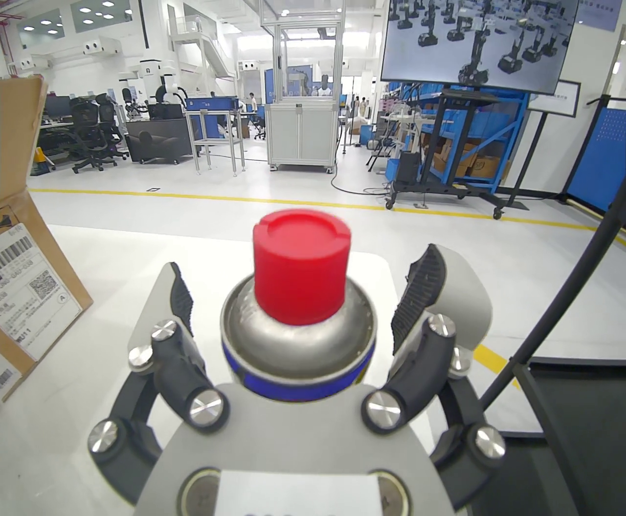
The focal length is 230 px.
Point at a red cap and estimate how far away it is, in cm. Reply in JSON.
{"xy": [298, 274], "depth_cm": 6.6}
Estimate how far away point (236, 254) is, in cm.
40.2
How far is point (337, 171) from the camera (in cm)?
337.4
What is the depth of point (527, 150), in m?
2.29
